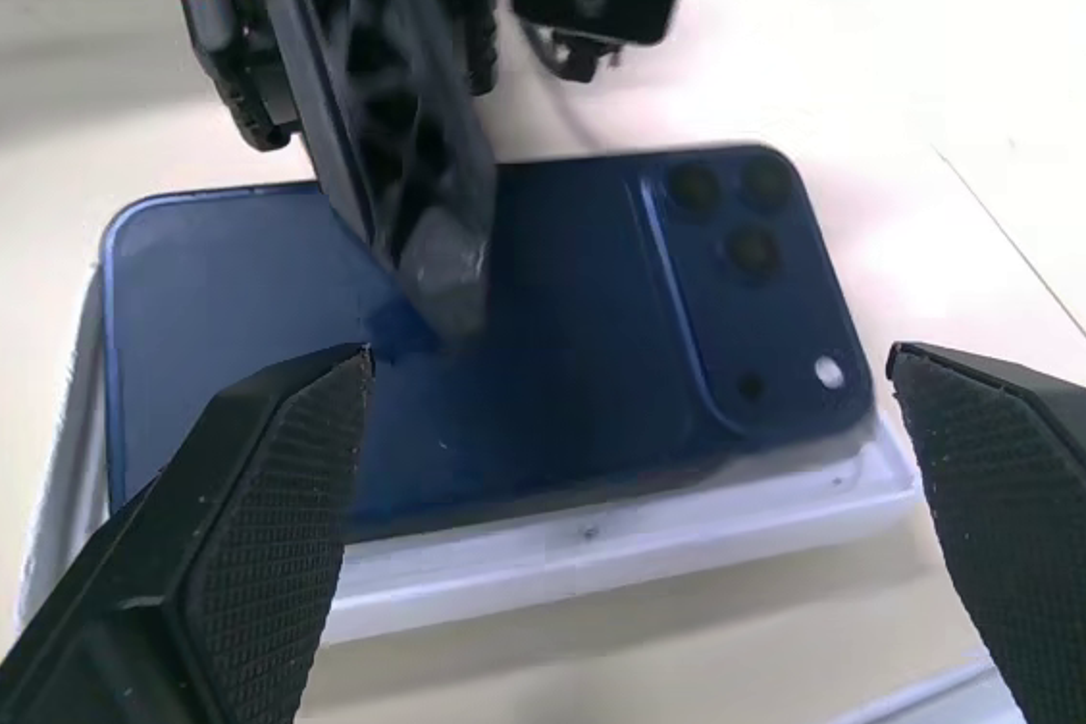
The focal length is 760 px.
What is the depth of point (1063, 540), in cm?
6.7
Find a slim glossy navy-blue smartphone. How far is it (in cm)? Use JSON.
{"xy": [672, 336], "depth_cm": 17.2}
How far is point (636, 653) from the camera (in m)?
0.15
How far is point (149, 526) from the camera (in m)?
0.06
